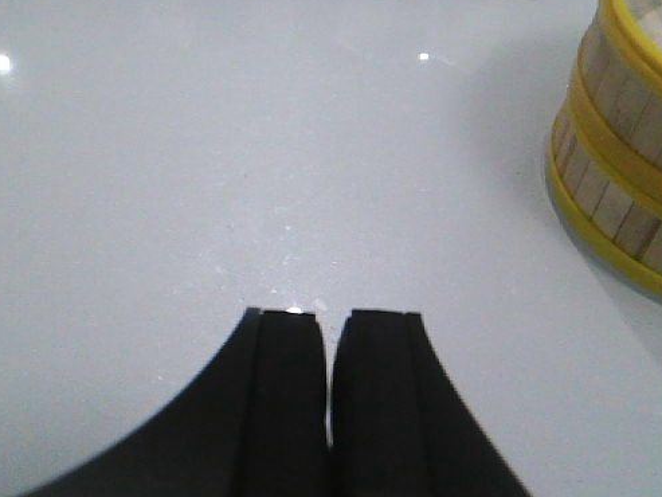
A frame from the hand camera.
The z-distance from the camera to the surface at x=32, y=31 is 21.2 in.
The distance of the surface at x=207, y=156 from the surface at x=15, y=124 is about 5.7 in.
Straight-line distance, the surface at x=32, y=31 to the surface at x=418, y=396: 21.8 in.
